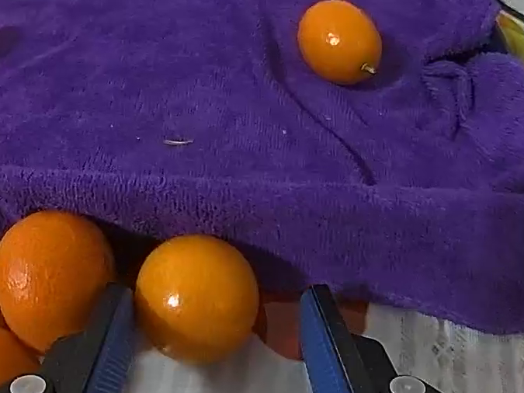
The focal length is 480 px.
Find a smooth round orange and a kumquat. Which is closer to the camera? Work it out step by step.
Smooth round orange: at (196, 297), depth ≈ 11.0 cm
Kumquat: at (338, 41), depth ≈ 17.1 cm
Compare the depths: 11.0 < 17.1
Closer to the camera: smooth round orange
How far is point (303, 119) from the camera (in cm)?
17.4
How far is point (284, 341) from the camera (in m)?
0.13
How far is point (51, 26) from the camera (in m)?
0.25
